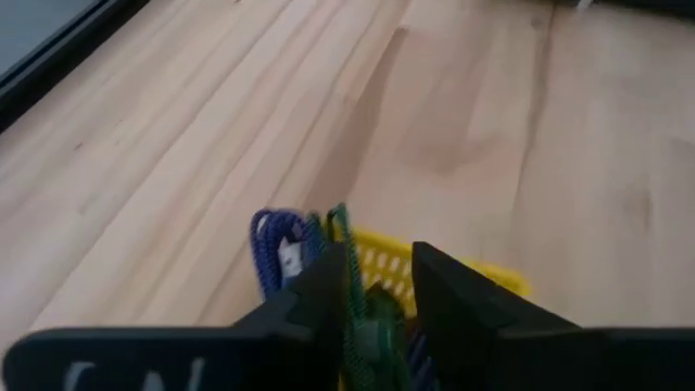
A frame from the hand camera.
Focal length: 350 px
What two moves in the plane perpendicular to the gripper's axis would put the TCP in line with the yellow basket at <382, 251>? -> 0.6 centimeters right, 2.9 centimeters down
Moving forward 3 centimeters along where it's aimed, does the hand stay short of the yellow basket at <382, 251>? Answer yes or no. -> yes
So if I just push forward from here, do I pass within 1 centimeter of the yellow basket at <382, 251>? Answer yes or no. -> no
